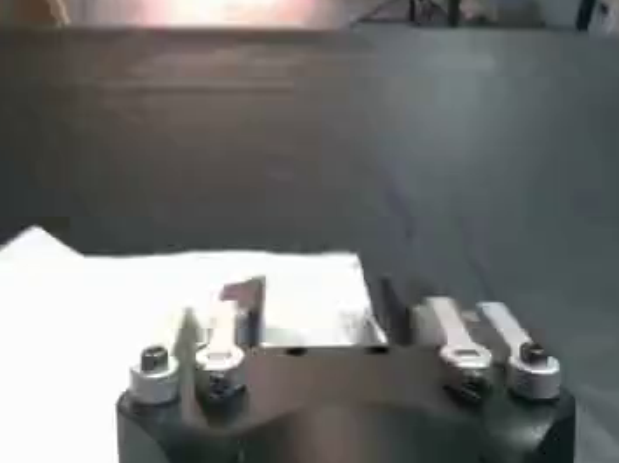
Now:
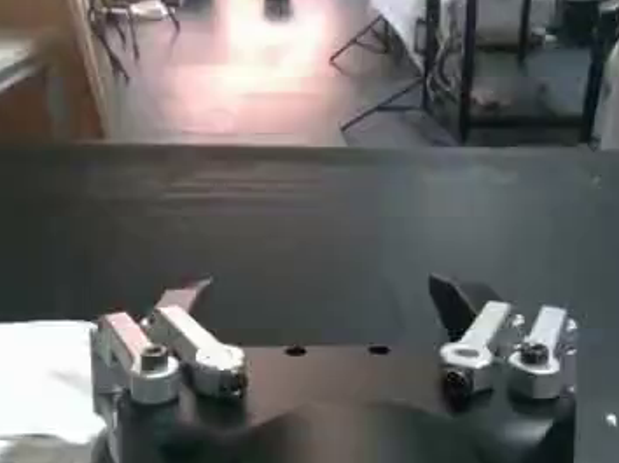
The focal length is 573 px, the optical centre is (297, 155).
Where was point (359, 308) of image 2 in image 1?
[359, 212]
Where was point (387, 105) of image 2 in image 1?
[371, 17]
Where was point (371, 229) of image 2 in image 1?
[371, 119]
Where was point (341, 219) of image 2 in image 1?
[333, 107]
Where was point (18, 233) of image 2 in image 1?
out of view
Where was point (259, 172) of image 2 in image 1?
[231, 56]
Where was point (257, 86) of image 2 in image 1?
out of view
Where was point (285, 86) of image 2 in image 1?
out of view
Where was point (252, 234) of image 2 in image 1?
[221, 126]
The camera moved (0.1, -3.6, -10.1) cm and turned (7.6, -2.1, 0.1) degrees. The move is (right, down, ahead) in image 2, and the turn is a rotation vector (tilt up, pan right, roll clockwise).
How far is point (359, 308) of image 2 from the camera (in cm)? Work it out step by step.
In image 1: (359, 212)
Lens distortion: small
Corrected for the turn = (359, 212) rotated by (-7.6, 2.1, -0.1) degrees = (382, 291)
Disparity in x = 382 - 359 = 23 px
Pixels from centre = 382 - 297 = 85 px
Depth = (focal length × move right - pixels from centre × move ahead) / disparity = (573 × 0.1 - 85 × (-10.1)) / 23 = (57.3 - (-858.5)) / 23 = 915.8 / 23 = 39.8 cm
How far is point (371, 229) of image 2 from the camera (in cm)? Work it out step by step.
In image 1: (371, 119)
Lens distortion: small
Corrected for the turn = (371, 119) rotated by (-7.6, 2.1, -0.1) degrees = (393, 195)
Disparity in y = 195 - 229 = -34 px
Pixels from centre = 195 - 155 = 40 px
Depth = (focal length × move down - pixels from centre × move ahead) / disparity = (573 × (-3.6) - 40 × (-10.1)) / (-34) = (-2062.8 - (-404)) / (-34) = -1658.8 / (-34) = 48.8 cm
